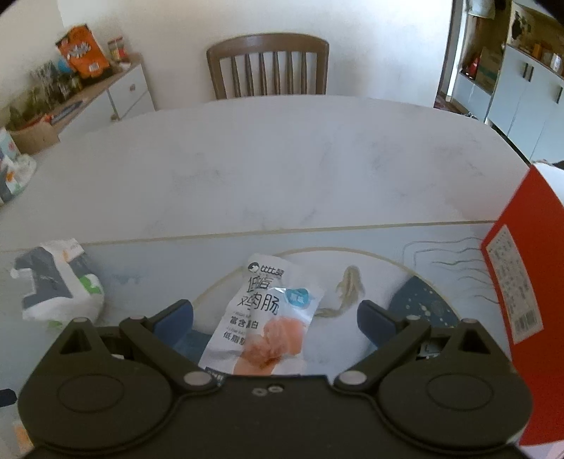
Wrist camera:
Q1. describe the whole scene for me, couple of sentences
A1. A pale tabletop fills most of the view, with a printed packet in the middle, a crumpled white and grey packet on the left and a red box at the right edge. Two black gripper fingers reach in from the bottom. Behind the table are a wooden chair against a white wall and white cabinets on both sides.

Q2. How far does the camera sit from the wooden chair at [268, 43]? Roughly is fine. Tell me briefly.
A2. Approximately 77 centimeters.

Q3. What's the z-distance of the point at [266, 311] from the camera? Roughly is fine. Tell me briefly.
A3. Roughly 19 centimeters from the viewpoint.

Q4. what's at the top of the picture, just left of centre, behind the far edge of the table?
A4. A wooden chair with a slatted back

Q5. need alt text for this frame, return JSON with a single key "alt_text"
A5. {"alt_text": "Black gripper fingers on either side of a printed packet lying on a pale table, with a chair and cabinets in the background"}

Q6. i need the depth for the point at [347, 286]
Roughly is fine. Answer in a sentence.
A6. The depth is 20 centimeters.

